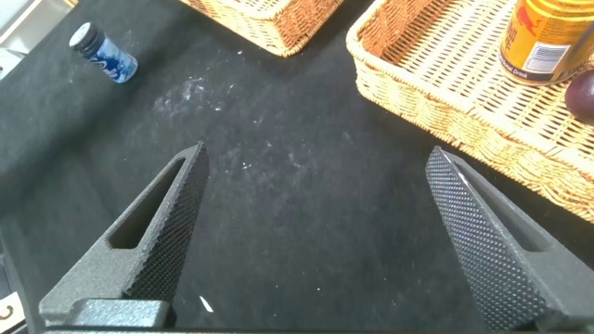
Query: distance camera the point at <454, 55>
Result: Around 30.8 cm.
Query: Looking at this photo, what's the depth of the point at <361, 296>?
Result: Around 25.8 cm.
Query: If I'm looking through this camera, how far away is the point at <349, 279>?
Result: Around 26.6 cm.
Query: how far between the point at <454, 55> and the point at <14, 249>
Result: Around 61.8 cm.
Query: In this picture, how far from the camera is the point at <251, 318>?
Result: Around 28.1 cm.
Query: Based on this photo, what's the distance between the point at <349, 279> and the point at <251, 318>?
Result: Around 9.9 cm.
